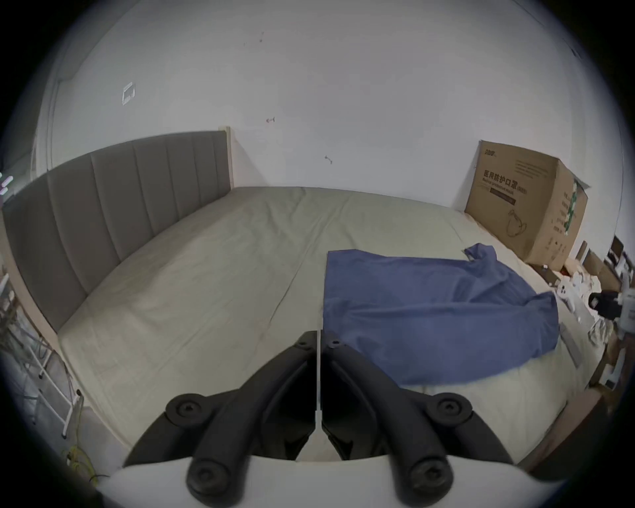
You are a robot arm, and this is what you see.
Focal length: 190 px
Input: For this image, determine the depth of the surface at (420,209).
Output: Approx. 32.6 inches.
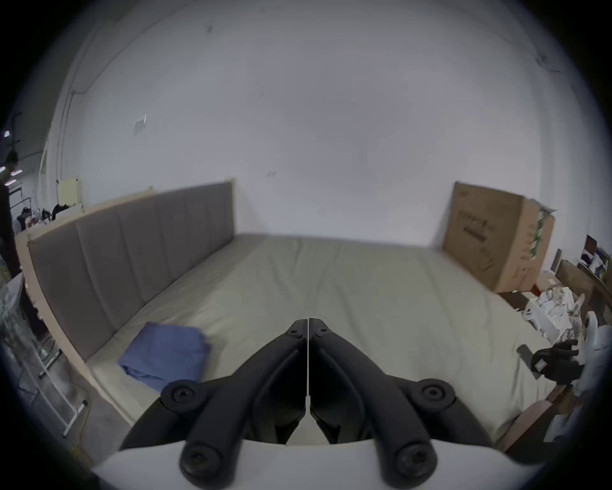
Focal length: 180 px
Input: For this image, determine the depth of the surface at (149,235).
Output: Approx. 19.4 inches.
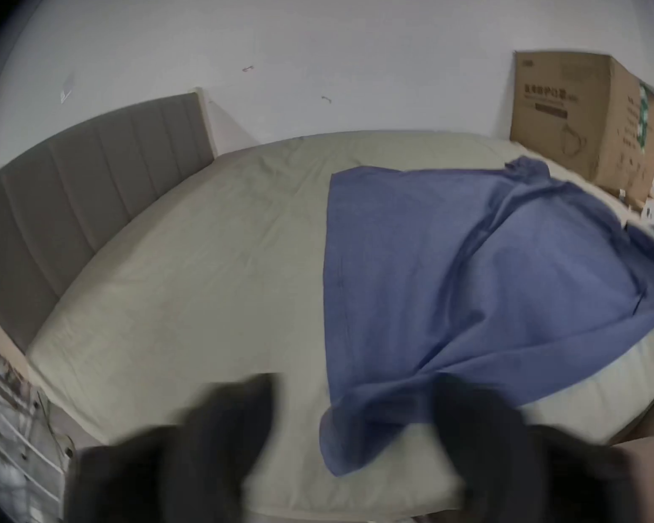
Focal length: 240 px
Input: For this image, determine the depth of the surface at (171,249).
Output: Approx. 14.2 inches.
